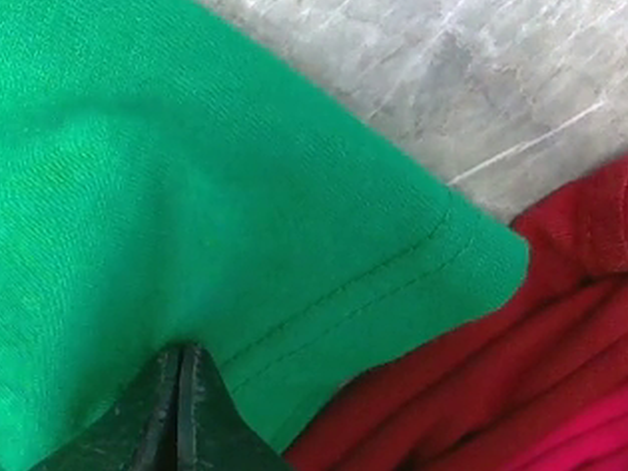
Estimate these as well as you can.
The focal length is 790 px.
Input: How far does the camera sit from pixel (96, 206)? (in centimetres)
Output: 12.2 cm.
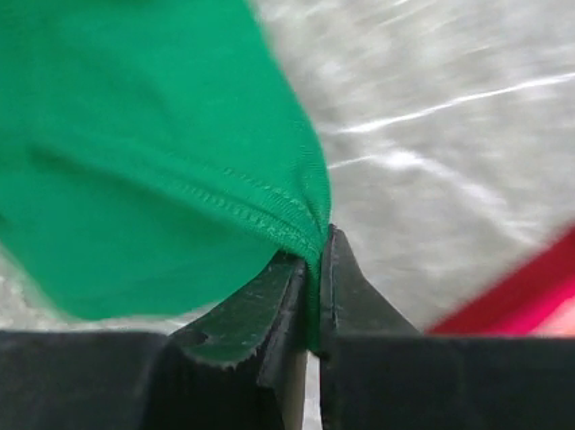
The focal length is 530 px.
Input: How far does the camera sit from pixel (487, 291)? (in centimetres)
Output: 36.7 cm.
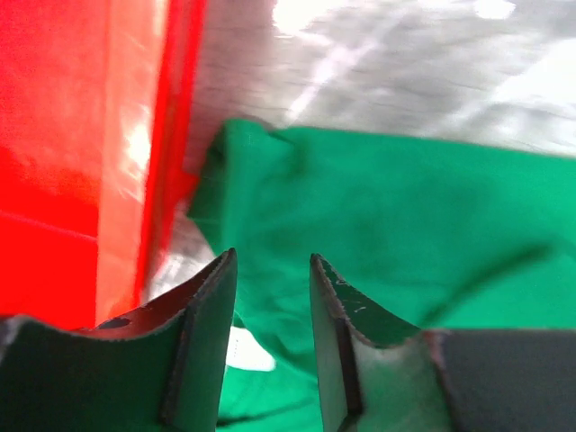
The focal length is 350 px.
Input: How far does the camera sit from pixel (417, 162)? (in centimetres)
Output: 14.8 cm.
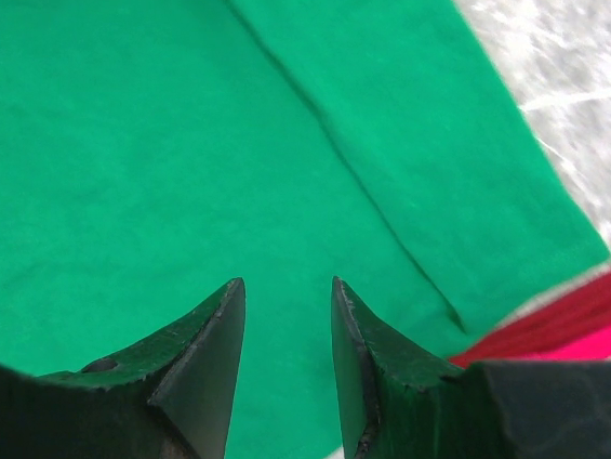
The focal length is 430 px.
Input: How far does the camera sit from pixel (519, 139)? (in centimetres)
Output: 26.0 cm.
